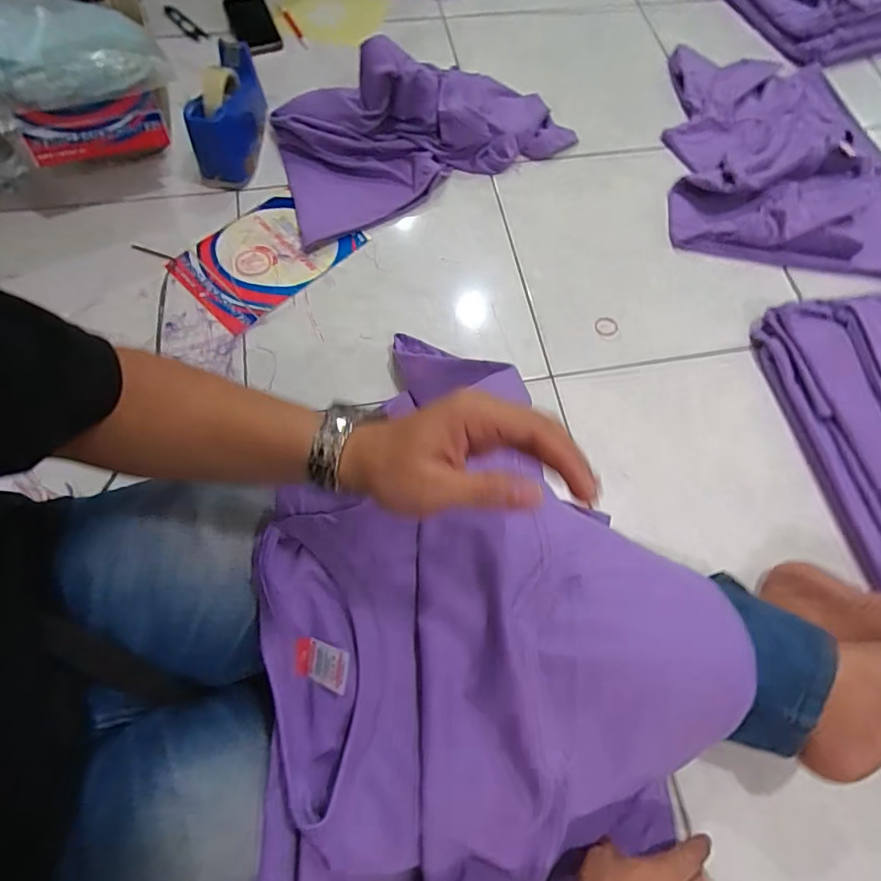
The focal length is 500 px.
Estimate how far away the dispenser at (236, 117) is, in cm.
76.4
